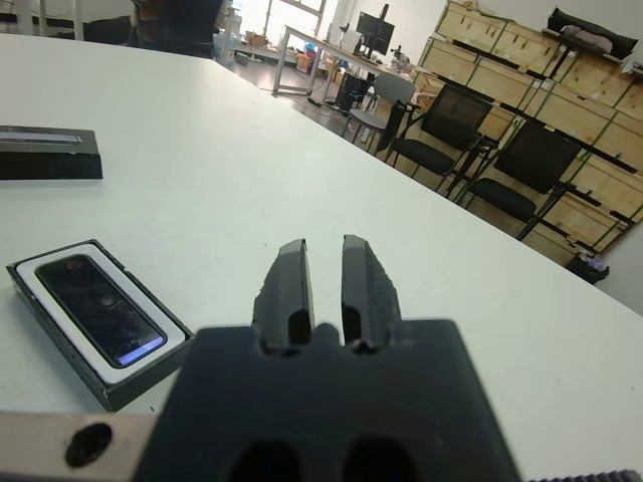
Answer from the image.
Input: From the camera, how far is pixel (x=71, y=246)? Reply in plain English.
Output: Somewhere near 7.6 in.
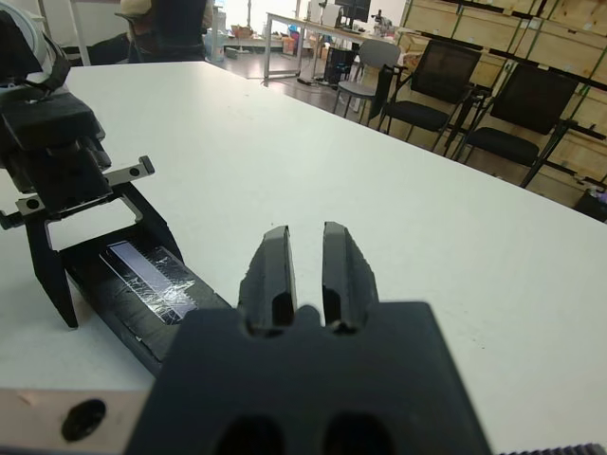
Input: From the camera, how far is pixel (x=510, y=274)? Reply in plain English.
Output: Somewhere near 11.5 in.
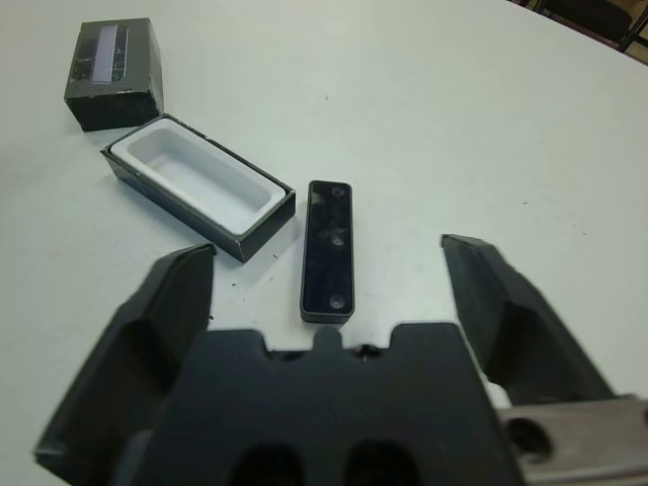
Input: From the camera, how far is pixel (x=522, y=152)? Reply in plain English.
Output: Somewhere near 10.3 in.
